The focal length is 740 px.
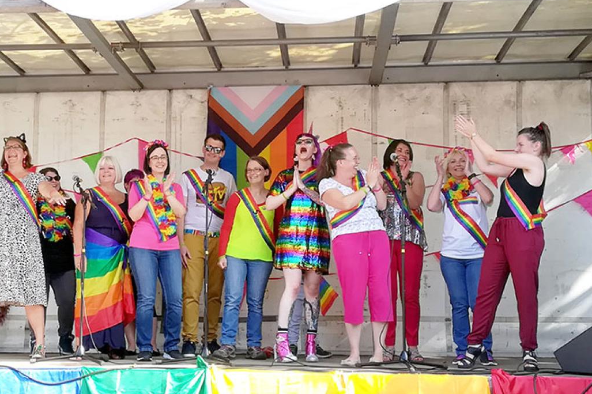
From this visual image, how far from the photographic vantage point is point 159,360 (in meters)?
4.86

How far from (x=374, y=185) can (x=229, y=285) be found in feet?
4.12

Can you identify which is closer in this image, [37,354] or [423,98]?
[37,354]

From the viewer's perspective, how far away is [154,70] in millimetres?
6474

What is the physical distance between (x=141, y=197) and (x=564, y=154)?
3.52m

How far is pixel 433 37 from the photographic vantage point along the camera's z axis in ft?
18.4

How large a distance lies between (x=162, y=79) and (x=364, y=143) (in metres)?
1.86

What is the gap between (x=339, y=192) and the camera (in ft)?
15.6

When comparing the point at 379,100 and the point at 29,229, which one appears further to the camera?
the point at 379,100

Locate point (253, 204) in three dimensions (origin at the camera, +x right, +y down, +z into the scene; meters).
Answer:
(-0.30, 0.05, 5.29)

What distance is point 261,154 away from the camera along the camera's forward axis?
6.41 meters

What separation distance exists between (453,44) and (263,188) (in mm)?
1937

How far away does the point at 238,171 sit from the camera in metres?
6.40

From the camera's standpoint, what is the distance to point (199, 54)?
20.1 feet

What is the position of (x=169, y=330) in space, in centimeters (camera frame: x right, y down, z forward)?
(-89, 94, 518)

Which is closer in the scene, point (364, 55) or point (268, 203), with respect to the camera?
point (268, 203)

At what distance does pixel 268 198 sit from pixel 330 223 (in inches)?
19.8

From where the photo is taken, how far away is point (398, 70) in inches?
250

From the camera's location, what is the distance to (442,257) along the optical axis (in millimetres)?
5185

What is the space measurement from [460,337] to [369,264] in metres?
0.94

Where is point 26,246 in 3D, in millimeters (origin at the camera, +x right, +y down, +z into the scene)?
(-1748, 324, 4806)
